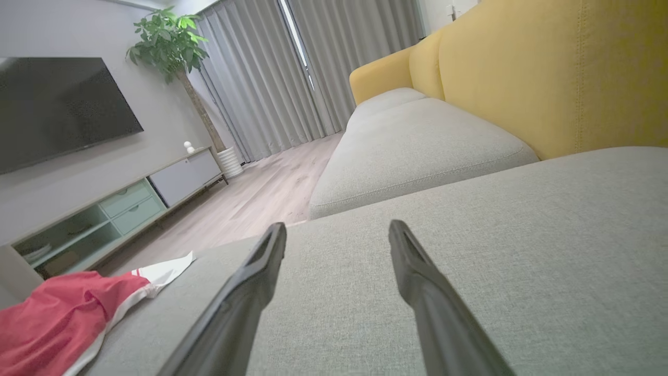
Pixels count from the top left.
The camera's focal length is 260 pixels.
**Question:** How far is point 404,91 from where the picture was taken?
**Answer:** Its depth is about 2.08 m.

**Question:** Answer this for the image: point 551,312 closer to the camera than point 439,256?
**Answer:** yes

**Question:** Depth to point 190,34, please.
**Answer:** Estimated at 2.75 m.

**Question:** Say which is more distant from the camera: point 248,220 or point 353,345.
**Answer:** The farther one is point 248,220.

